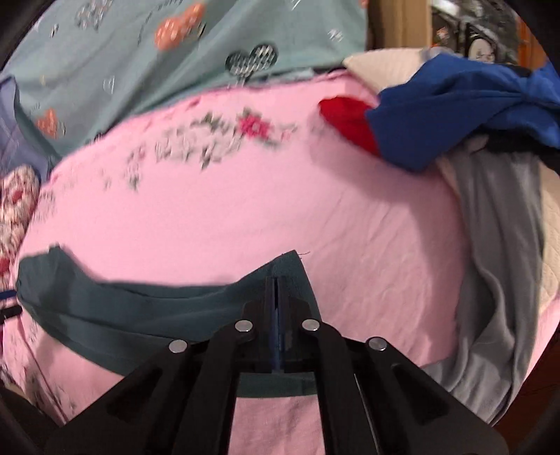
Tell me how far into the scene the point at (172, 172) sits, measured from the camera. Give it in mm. 341
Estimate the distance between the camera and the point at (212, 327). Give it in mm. 180
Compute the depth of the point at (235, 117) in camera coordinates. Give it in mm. 419
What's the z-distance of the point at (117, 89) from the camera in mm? 414
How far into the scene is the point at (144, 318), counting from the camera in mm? 194
